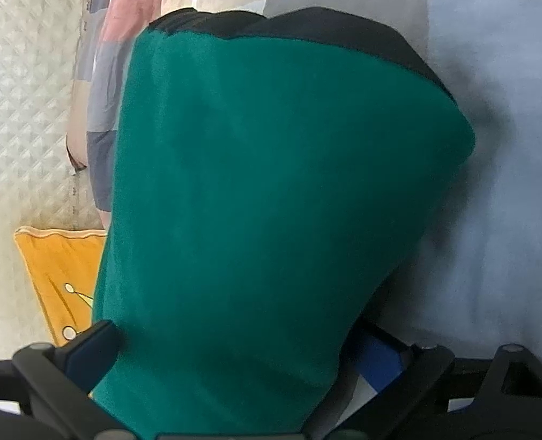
### which one closer to camera, point <218, 362> or point <105, 50>?
point <218, 362>

### Can you tell me whether point <38, 315> or point <405, 302> is closer to the camera?
point <405, 302>

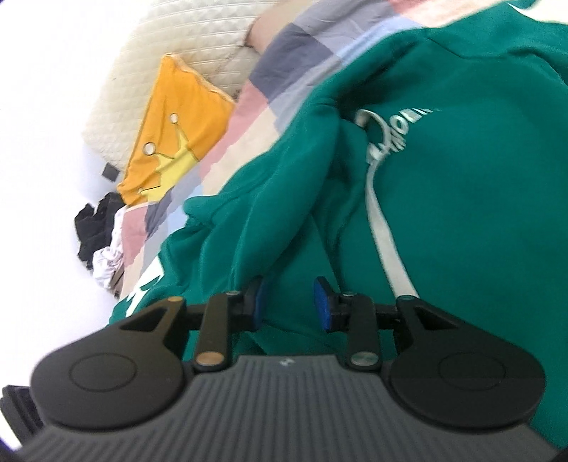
### which one closer to camera, point <366, 105> or point <444, 167>?
point <444, 167>

### Can you tell me whether point <439, 157> or point <221, 124> is closer to the camera?
point <439, 157>

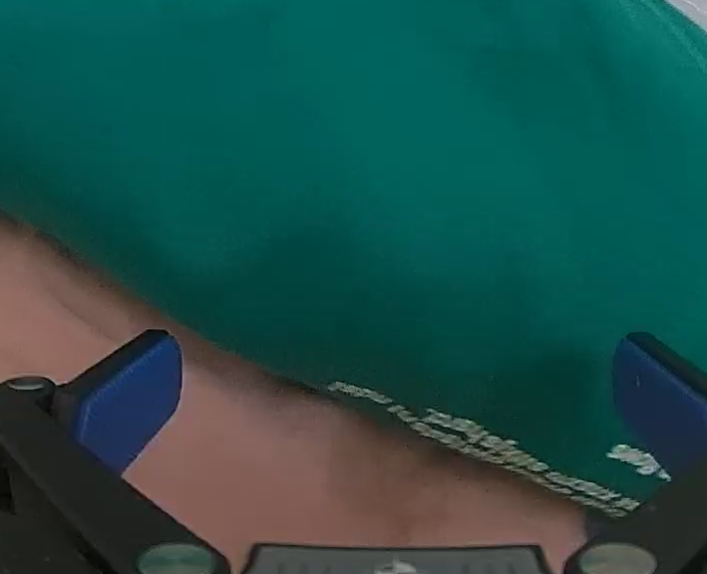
### which one closer to camera, point <99, 228> or point <679, 58>?
point <99, 228>

